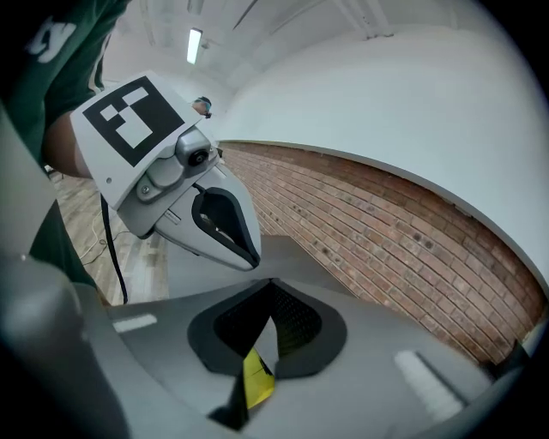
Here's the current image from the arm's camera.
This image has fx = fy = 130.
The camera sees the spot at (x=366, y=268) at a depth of 0.604 metres.
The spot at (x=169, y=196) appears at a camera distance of 0.103 metres.
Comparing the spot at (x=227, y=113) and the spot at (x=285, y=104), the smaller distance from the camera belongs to the spot at (x=285, y=104).
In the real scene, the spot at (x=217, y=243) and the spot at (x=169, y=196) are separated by 0.065 metres, point to point.
